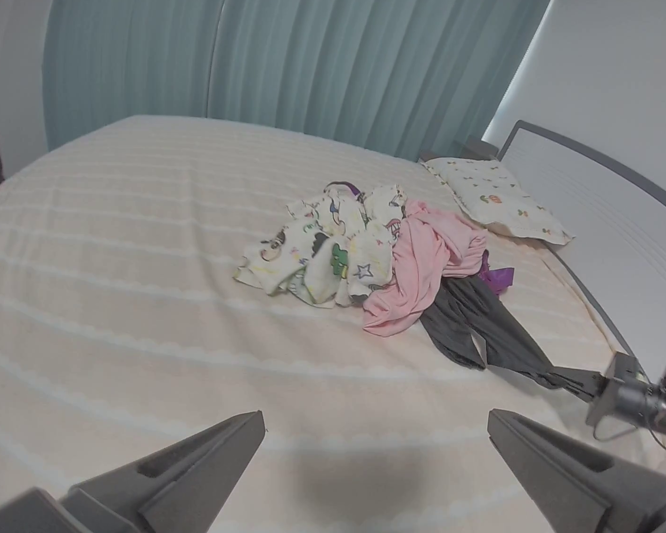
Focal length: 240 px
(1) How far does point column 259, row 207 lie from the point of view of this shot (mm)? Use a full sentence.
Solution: The camera is separated from point column 259, row 207 by 478 millimeters.
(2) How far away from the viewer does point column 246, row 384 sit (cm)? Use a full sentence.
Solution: The camera is separated from point column 246, row 384 by 21.8 centimeters.
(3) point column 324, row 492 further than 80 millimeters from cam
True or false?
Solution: true
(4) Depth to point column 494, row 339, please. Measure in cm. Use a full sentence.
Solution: From the viewpoint of this photo, point column 494, row 339 is 29.1 centimeters away.
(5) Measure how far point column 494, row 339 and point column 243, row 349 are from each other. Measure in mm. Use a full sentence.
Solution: Taking depth into account, point column 494, row 339 and point column 243, row 349 are 330 millimeters apart.
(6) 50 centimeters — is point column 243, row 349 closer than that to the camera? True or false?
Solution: true
